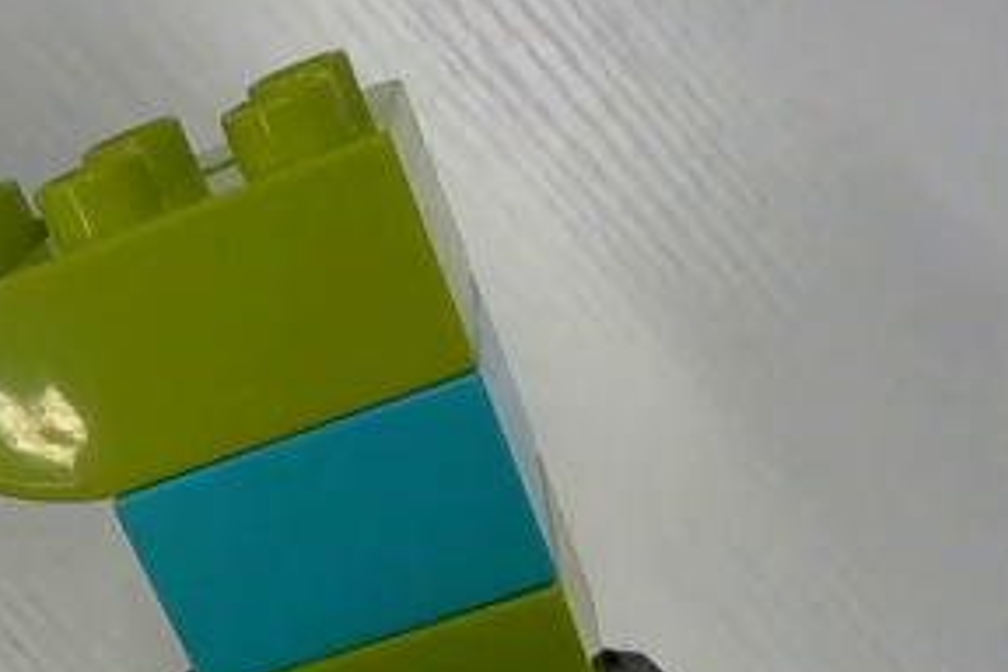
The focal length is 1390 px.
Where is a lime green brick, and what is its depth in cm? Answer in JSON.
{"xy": [106, 334], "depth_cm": 10.3}
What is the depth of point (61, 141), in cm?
26.0
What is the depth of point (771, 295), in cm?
24.8
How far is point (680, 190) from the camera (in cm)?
25.0
